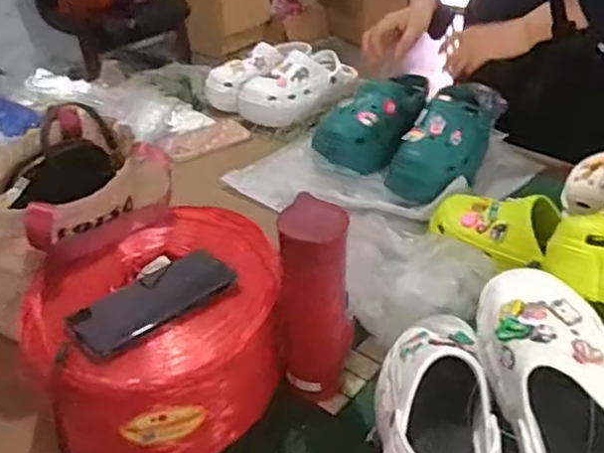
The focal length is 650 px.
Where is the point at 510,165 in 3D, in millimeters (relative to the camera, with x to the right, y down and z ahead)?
(358, -105, 1105)

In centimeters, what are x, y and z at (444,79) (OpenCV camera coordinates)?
(24.5, -25.2, 110.7)

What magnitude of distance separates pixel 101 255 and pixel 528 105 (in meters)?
0.817

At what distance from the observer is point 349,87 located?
131.1 cm

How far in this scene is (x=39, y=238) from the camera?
2.101 ft

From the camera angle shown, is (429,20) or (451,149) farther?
(429,20)

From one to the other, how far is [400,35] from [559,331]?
65.8cm

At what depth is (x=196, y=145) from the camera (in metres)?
1.182

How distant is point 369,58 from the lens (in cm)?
107.7

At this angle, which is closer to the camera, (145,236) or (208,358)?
(208,358)

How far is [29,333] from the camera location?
61.9 cm

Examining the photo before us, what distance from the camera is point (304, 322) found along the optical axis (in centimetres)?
65.9

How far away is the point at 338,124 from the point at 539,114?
1.333 ft

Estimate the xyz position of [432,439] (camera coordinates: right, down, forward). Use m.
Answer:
(0.117, 0.191, 0.576)

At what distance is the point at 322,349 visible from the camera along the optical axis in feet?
2.201

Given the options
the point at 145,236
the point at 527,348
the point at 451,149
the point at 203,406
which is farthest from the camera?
the point at 451,149

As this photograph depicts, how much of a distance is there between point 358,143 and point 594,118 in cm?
49.7

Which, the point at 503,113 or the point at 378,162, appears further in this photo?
the point at 503,113

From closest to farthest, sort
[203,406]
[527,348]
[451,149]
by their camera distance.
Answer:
[527,348]
[203,406]
[451,149]

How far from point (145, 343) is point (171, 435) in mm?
89

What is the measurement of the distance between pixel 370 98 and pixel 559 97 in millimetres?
368

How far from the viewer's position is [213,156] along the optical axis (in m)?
1.167

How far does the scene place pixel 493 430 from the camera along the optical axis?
540 millimetres
